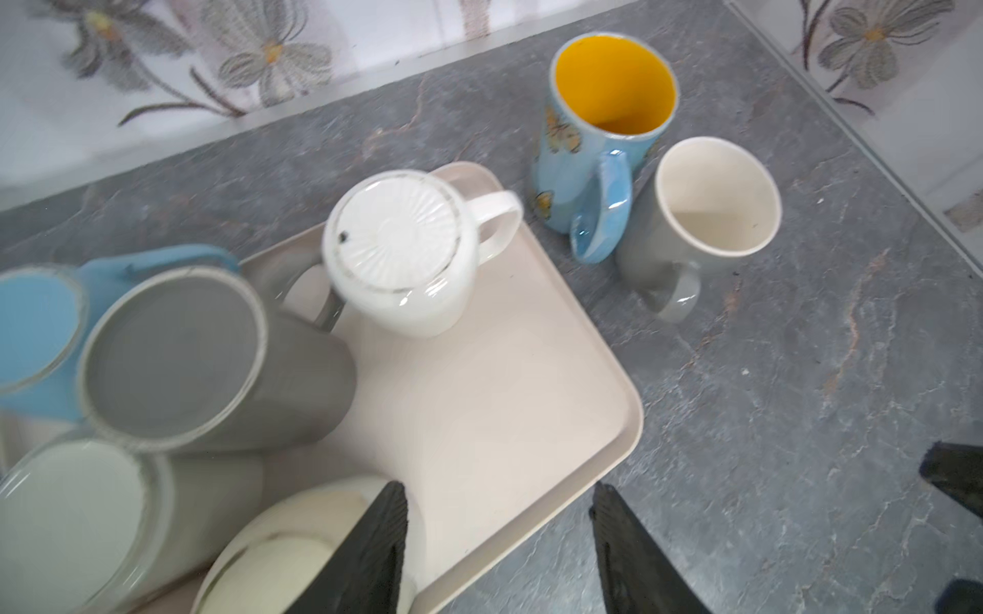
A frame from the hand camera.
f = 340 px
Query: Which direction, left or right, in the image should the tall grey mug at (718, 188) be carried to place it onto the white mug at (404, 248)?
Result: left
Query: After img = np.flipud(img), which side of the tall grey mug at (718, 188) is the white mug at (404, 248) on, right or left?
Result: left
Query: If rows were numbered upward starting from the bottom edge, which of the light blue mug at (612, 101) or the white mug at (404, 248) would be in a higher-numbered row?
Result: the light blue mug
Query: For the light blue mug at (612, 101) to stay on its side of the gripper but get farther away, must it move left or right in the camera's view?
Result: right
